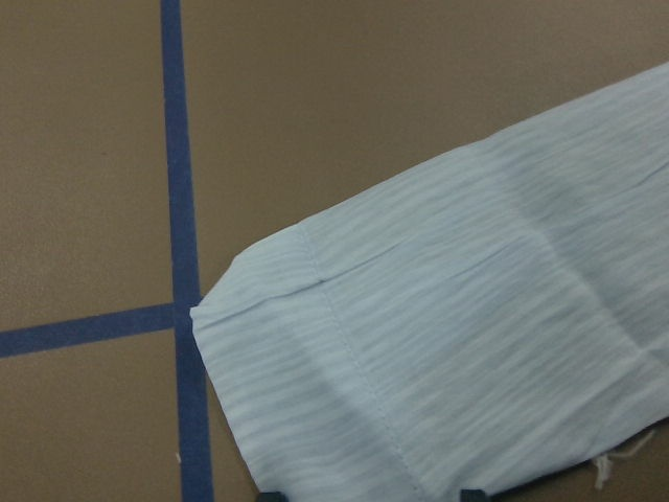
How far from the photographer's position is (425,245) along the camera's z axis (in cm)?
18.7

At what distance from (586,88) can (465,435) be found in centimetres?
16.4

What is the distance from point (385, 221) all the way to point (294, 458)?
9.2 centimetres

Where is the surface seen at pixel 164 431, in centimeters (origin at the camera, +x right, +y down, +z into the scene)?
(-5.6, 5.9, 16.0)

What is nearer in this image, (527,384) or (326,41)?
(527,384)

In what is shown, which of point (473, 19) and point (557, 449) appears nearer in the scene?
point (557, 449)

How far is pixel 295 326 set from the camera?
6.83 inches

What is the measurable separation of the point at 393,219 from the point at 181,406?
0.10m

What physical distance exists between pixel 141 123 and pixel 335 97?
0.283 feet

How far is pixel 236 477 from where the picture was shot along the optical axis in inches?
6.07

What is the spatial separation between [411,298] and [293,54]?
5.17 inches

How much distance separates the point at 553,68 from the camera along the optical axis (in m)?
0.23

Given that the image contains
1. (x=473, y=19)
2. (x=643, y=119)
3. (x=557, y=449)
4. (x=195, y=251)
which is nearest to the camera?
(x=557, y=449)

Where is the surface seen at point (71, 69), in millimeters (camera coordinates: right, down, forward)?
(-124, -87, 228)

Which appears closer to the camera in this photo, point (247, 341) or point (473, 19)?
point (247, 341)

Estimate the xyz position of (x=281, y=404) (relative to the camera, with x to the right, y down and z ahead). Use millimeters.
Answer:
(-18, 50, 163)

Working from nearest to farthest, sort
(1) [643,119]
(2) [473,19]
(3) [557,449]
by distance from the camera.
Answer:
(3) [557,449] < (1) [643,119] < (2) [473,19]

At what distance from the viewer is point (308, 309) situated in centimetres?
17.6

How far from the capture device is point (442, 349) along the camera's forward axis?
0.558 ft

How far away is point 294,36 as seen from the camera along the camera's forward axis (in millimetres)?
236

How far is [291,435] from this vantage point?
0.519 ft

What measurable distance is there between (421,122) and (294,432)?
0.14m

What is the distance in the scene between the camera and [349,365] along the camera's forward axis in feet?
0.55
